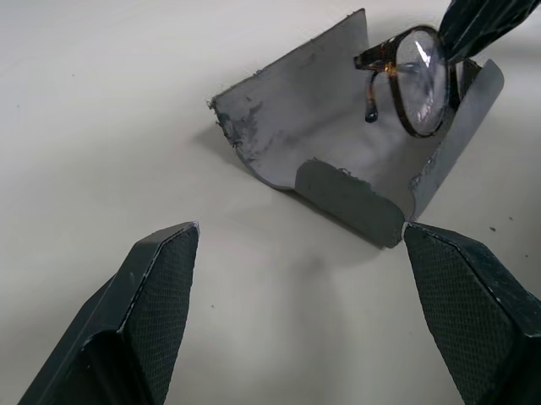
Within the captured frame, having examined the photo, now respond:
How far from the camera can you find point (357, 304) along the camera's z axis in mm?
139

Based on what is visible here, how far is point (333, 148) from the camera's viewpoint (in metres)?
0.21

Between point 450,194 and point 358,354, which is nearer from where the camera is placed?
point 358,354

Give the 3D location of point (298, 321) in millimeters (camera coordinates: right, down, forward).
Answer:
(11, 48, 134)

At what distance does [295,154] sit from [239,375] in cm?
12.7

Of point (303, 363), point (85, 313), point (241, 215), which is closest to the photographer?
point (85, 313)

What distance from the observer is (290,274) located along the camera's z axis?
0.15 m

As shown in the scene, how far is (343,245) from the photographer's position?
161 millimetres

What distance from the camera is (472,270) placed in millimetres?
69

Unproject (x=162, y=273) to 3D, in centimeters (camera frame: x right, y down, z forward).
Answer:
(-2.4, 1.6, 7.3)

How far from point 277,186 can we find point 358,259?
6.0 centimetres

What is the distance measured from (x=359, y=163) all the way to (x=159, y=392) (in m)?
0.17

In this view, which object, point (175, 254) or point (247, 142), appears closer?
point (175, 254)

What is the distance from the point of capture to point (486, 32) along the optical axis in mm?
155

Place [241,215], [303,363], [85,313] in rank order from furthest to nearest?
[241,215] > [303,363] > [85,313]

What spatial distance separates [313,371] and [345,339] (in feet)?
0.06

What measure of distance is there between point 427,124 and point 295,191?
0.08 m

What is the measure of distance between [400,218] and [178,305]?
0.10 metres

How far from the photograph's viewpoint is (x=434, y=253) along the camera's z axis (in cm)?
8.4

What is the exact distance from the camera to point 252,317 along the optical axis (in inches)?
5.28

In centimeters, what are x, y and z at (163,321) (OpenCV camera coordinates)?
(-2.3, 2.5, 7.2)

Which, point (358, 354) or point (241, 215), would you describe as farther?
point (241, 215)

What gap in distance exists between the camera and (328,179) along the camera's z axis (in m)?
0.15
